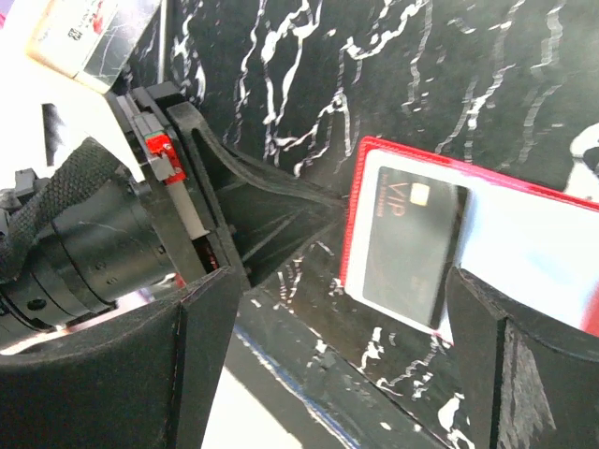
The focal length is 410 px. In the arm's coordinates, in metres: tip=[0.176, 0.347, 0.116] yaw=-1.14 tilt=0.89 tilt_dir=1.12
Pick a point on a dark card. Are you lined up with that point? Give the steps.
Dark card: at (410, 242)
Where the gripper would land if lowered straight down: (444, 232)
Gap right in the image ≈ -0.019 m
Gap up in the image ≈ -0.009 m
Image right, in the arm's axes = (cos(yaw), sin(yaw)) = (cos(-1.14), sin(-1.14)) = (0.418, -0.909)
Image up, in the arm's axes = (-sin(yaw), cos(yaw)) = (0.909, 0.418)
Move = gap right · image right + gap up · image up = -0.019 · (0.418, -0.909) + (-0.009) · (0.909, 0.418) = (-0.016, 0.014) m
Goal = tip + move = (0.176, 0.347) + (-0.016, 0.014) = (0.160, 0.361) m
Length of the move = √((-0.016)² + 0.014²) = 0.021 m
Lined up (within 0.02 m)? 0.021 ≥ 0.02, so no
